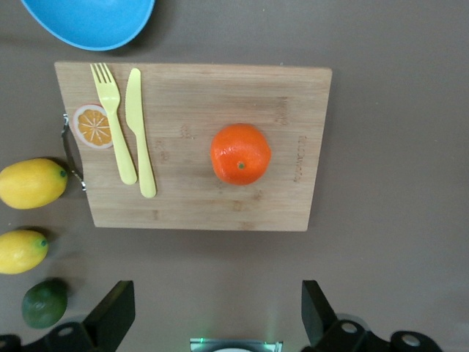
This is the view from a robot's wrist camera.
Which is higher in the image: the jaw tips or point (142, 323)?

In the image, the jaw tips appear higher than point (142, 323).

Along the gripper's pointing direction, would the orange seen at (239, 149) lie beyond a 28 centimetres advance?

no

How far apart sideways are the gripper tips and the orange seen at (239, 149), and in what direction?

Just about 1.4 centimetres right.

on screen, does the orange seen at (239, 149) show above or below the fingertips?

In the frame, the orange seen at (239, 149) is above the fingertips.

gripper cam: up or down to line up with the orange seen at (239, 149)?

The answer is up.

